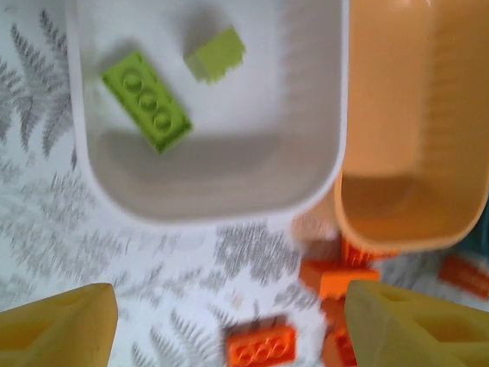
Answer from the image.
Q: which direction does the orange tub seen at [412, 186] need to be dragged to reach the lime green brick seen at [133, 82], right or left?
A: left
Q: Please say whether the orange tub seen at [412, 186] appears left or right of the white container seen at [261, 155] in the photo.
A: right
Q: To end up at the orange tub seen at [412, 186], should the orange brick seen at [326, 276] be nudged left or right?
A: right
Q: Answer farther or closer: relative to the camera, which way must the orange tub seen at [412, 186] move to reach the lime green brick seen at [133, 82]?
A: closer
Q: Which way in the image, up or down, should the robot move the orange tub seen at [412, 186] to put it at the lime green brick seen at [133, 82]?
A: up
